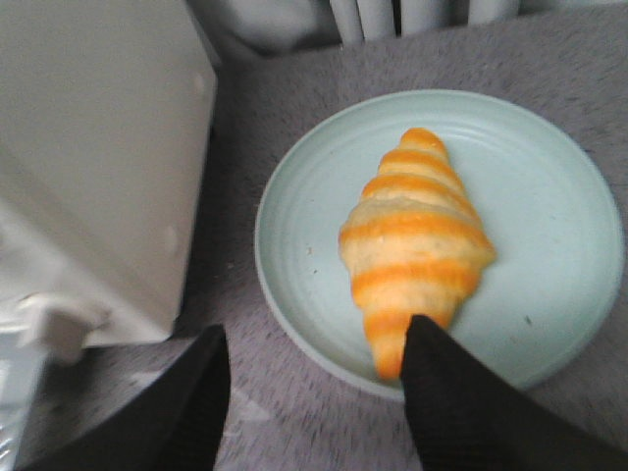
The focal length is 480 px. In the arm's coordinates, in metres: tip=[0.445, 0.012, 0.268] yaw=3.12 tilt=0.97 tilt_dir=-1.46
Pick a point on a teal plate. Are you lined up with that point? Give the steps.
Teal plate: at (294, 245)
Spot straight below the gripper: (381, 457)
Error right in the picture ≈ -0.041 m
Error up in the picture ≈ 0.121 m
Picture right, in the arm's axes = (cos(yaw), sin(yaw)) = (cos(3.12), sin(3.12)) = (-1.000, 0.022)
Picture up, in the arm's axes = (-sin(yaw), cos(yaw)) = (-0.022, -1.000)
Move = error right * picture right + error up * picture up = -0.041 * (-1.000, 0.022) + 0.121 * (-0.022, -1.000) = (0.038, -0.122) m
Target = tip + move = (0.445, 0.012) + (0.038, -0.122) = (0.483, -0.110) m
Length of the move = sqrt(0.038^2 + (-0.122)^2) = 0.128 m
Lined up (within 0.02 m)? 0.128 >= 0.02, so no
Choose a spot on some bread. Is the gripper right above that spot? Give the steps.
Bread: at (417, 245)
Spot straight below the gripper: (381, 457)
Error right in the picture ≈ 0.033 m
Error up in the picture ≈ 0.091 m
Picture right, in the arm's axes = (cos(yaw), sin(yaw)) = (cos(3.12), sin(3.12)) = (-1.000, 0.022)
Picture up, in the arm's axes = (-sin(yaw), cos(yaw)) = (-0.022, -1.000)
Move = error right * picture right + error up * picture up = 0.033 * (-1.000, 0.022) + 0.091 * (-0.022, -1.000) = (-0.035, -0.090) m
Target = tip + move = (0.445, 0.012) + (-0.035, -0.090) = (0.410, -0.078) m
Length of the move = sqrt((-0.035)^2 + (-0.090)^2) = 0.097 m
Lined up (within 0.02 m)? 0.097 >= 0.02, so no
